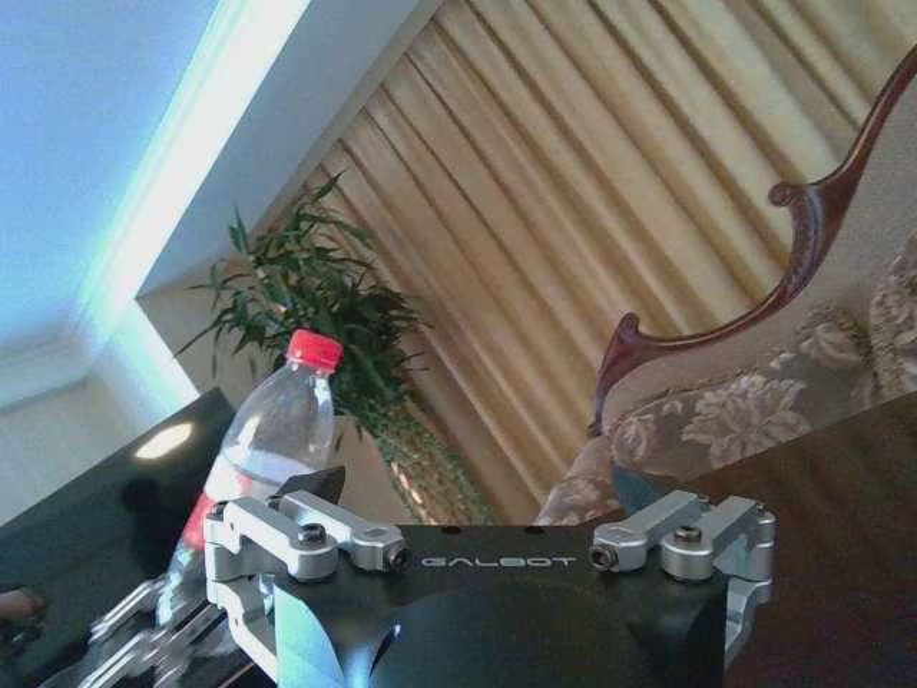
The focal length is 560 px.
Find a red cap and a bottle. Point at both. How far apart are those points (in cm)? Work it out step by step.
Red cap: at (313, 350), depth ≈ 34.0 cm
Bottle: at (278, 436), depth ≈ 33.2 cm
Difference in the image plane ≈ 5.4 cm
Depth difference = 34.0 - 33.2 = 0.8 cm
Straight-line distance = √(difference in the image plane² + depth difference²) = √(5.4² + 0.8²) = 5.5 cm
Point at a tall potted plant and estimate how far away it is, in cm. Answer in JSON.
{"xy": [291, 278], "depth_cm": 241.2}
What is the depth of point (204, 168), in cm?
216.8
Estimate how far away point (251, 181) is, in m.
2.472
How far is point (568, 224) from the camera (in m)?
2.342
